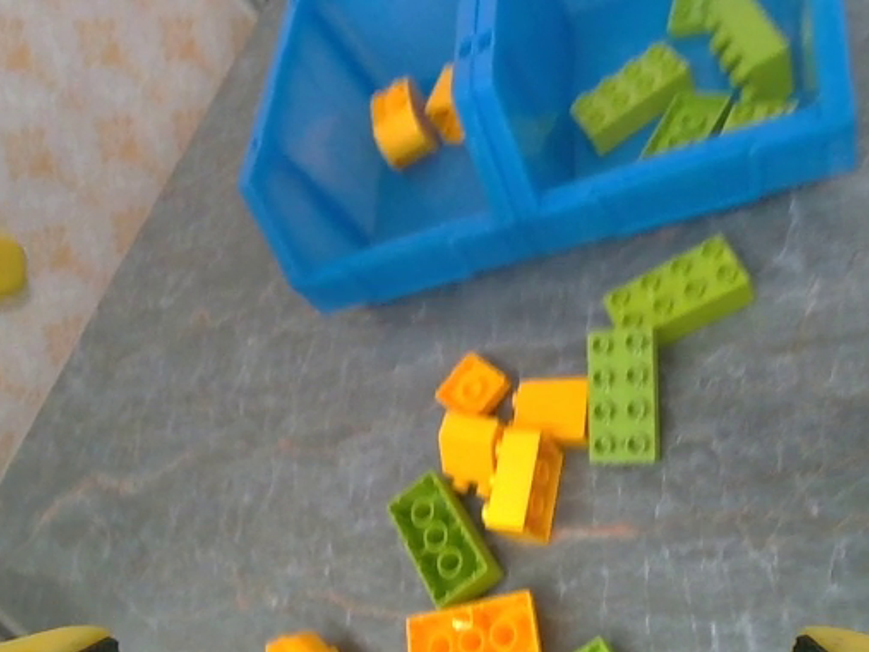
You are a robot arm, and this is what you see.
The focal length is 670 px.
**Is the lime brick at (703, 283) less wide than 0.91 inches?**
No.

**The green lego at (635, 95) wider than 3.4 inches?**
No.

**Answer up or down. In the frame, which way is the lime brick at (703, 283) from the green lego at (635, 95)?**
Down.

**Which direction must the lime brick at (703, 283) be moved, horizontally, to be centred in the photograph?**
Left.

